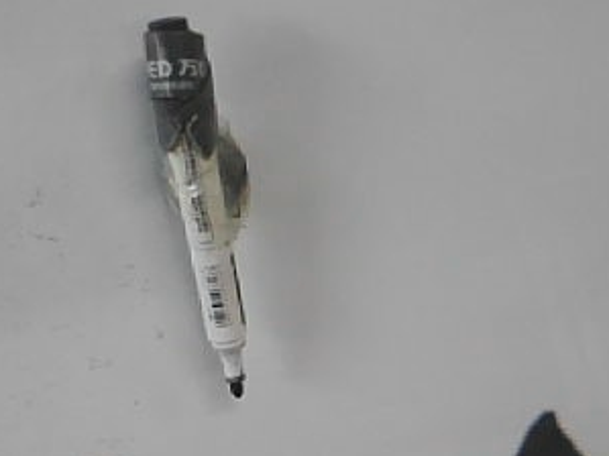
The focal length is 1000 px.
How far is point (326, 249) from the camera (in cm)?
36.7
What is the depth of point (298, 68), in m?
0.343
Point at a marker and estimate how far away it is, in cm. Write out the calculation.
Location: (204, 161)
Edge pixels: (168, 19), (246, 329)
Size in the image = √((246 - 168)² + (329 - 19)²) = 320 px
Physical size ≈ 10.8 cm
Depth = focal length · physical size / size in the image = 1000 · 10.8 / 320 = 33.8 cm
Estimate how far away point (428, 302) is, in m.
0.379
